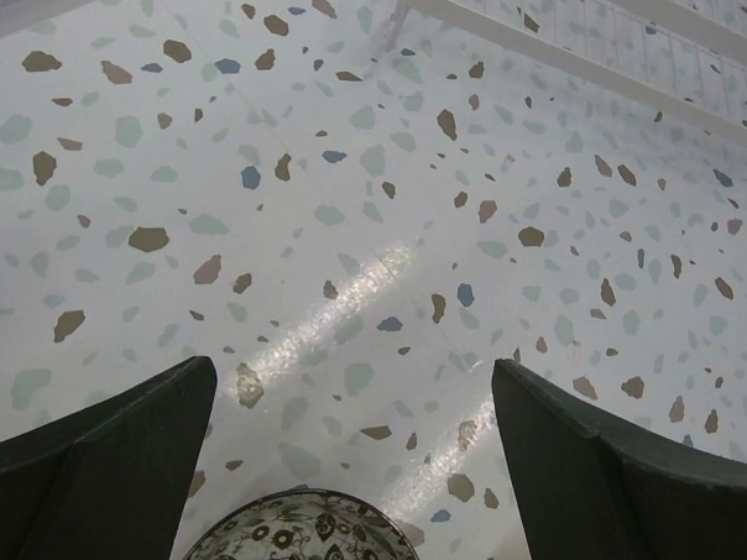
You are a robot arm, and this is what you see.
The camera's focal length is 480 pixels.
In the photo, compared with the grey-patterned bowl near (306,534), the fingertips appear higher.
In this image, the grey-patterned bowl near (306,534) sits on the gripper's left.
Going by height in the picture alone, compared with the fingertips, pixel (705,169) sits higher.
